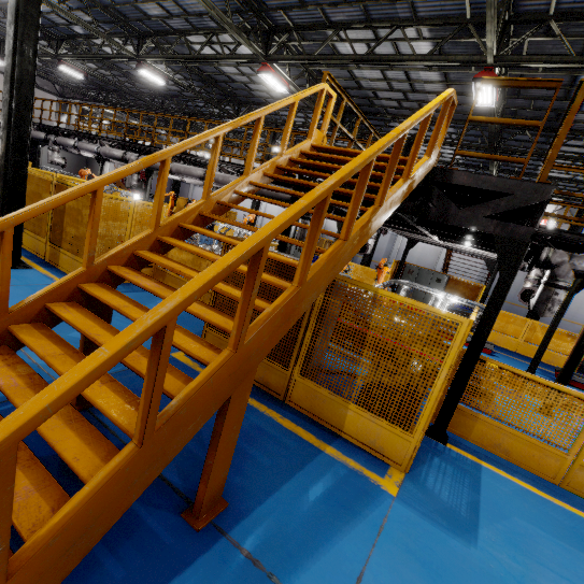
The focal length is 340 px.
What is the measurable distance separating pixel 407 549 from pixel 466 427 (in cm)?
327

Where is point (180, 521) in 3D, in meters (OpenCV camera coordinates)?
(-1.02, 2.08, 2.99)

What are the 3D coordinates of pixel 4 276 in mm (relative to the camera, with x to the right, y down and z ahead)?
(-2559, -131, 2920)

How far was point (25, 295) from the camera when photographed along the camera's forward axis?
21.7 feet

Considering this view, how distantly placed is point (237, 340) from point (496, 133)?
17689 mm

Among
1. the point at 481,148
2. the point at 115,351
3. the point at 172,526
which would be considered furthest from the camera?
the point at 481,148

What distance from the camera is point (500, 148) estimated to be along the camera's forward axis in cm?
1615

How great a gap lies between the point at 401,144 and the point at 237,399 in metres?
3.40

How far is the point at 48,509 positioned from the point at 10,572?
399 millimetres

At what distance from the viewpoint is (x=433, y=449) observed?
18.1 feet

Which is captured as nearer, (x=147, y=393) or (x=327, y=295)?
(x=147, y=393)

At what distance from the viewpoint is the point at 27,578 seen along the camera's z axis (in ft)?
5.33

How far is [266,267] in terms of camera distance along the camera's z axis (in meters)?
5.64

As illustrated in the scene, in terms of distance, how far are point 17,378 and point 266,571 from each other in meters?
2.63

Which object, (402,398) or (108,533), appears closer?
(108,533)

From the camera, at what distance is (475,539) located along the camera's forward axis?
153 inches

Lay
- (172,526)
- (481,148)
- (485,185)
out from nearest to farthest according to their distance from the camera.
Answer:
(172,526) < (485,185) < (481,148)

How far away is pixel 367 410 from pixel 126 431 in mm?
3533

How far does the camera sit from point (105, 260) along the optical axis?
369 centimetres

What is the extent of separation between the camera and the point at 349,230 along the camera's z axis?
3722 millimetres

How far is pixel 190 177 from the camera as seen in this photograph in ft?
42.9

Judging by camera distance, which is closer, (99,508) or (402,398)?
(99,508)

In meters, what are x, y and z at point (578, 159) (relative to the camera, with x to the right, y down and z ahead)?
(11.55, -5.33, 14.91)
